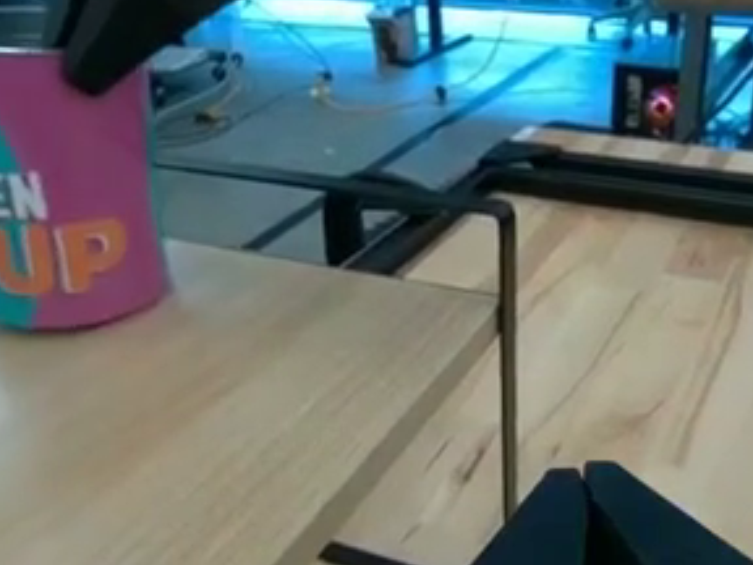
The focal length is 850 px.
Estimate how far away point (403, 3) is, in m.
4.383
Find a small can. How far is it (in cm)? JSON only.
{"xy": [40, 147], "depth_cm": 23.2}
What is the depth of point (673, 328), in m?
0.555
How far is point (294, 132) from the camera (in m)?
3.560
